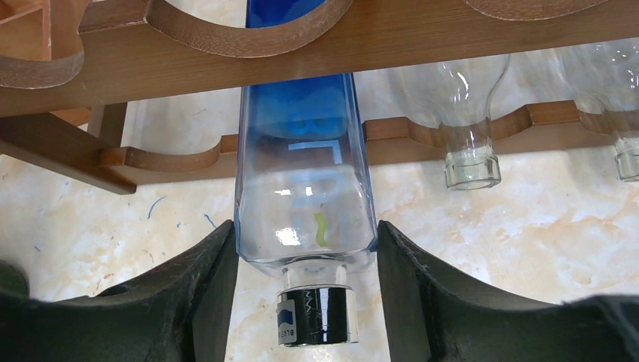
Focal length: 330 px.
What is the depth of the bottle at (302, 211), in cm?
13.7
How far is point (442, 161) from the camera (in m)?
0.232
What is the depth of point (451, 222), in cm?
21.8
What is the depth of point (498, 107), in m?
0.237
